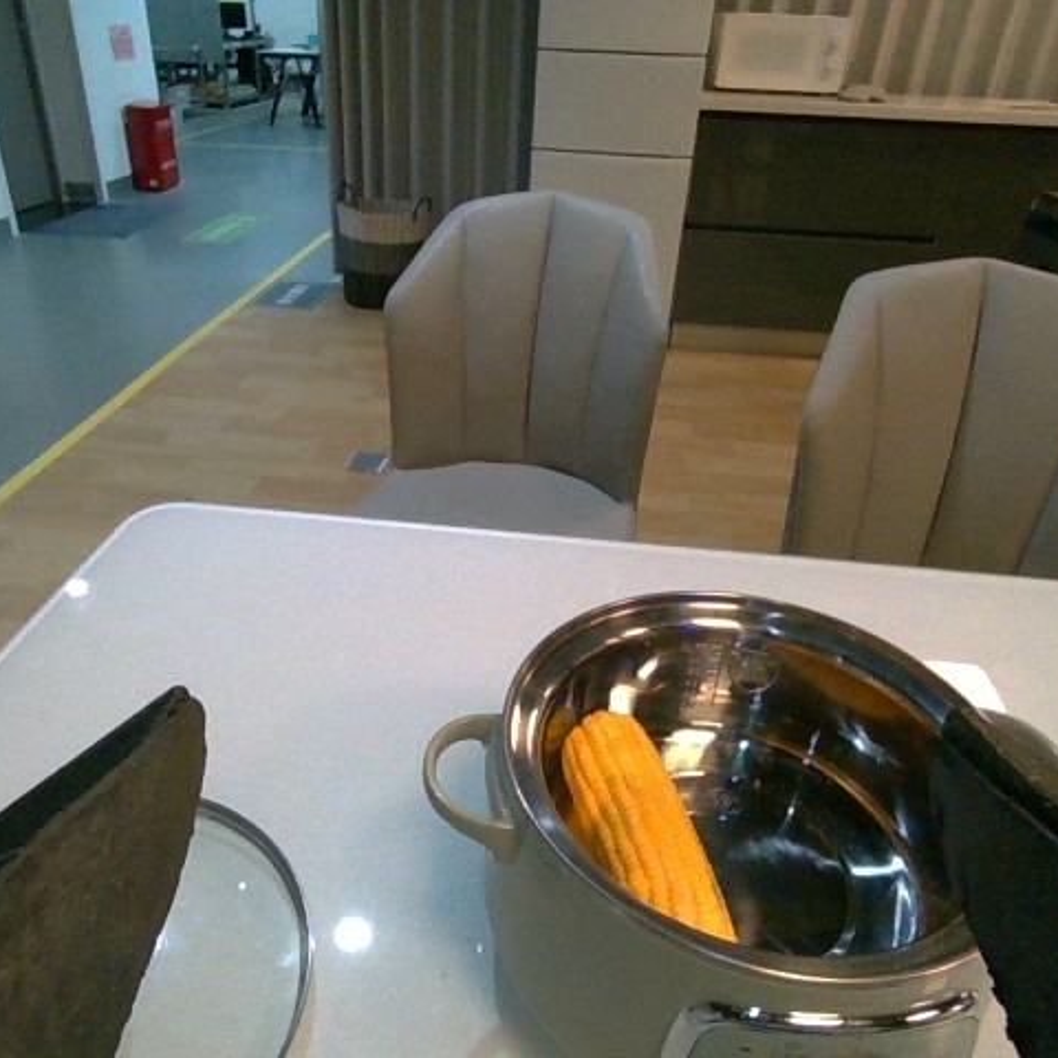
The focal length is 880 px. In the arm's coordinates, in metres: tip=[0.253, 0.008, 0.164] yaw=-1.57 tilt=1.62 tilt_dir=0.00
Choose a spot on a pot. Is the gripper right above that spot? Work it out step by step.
Pot: pixel (790, 721)
Where the gripper would land: below the image
Gap right in the image ≈ 0.168 m
Gap up in the image ≈ 0.301 m
Image right, in the arm's axes = (cos(yaw), sin(yaw)) = (cos(-1.57), sin(-1.57)) = (0.001, -1.000)
Image up, in the arm's axes = (-sin(yaw), cos(yaw)) = (1.000, 0.001)
Move = gap right × image right + gap up × image up = 0.168 × (0.001, -1.000) + 0.301 × (1.000, 0.001) = (0.301, -0.168) m
New position = tip + move = (0.253, 0.008) + (0.301, -0.168) = (0.554, -0.160) m
Distance to move = √(0.301² + (-0.168)²) = 0.345 m
Lined up (within 0.02 m)? 0.345 ≥ 0.02, so no
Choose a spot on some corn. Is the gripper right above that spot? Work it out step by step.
Corn: pixel (640, 836)
Where the gripper would land: below the image
Gap right in the image ≈ 0.069 m
Gap up in the image ≈ 0.207 m
Image right, in the arm's axes = (cos(yaw), sin(yaw)) = (cos(-1.57), sin(-1.57)) = (0.001, -1.000)
Image up, in the arm's axes = (-sin(yaw), cos(yaw)) = (1.000, 0.001)
Move = gap right × image right + gap up × image up = 0.069 × (0.001, -1.000) + 0.207 × (1.000, 0.001) = (0.207, -0.069) m
New position = tip + move = (0.253, 0.008) + (0.207, -0.069) = (0.460, -0.061) m
Distance to move = √(0.207² + (-0.069)²) = 0.218 m
Lined up (within 0.02 m)? 0.218 ≥ 0.02, so no
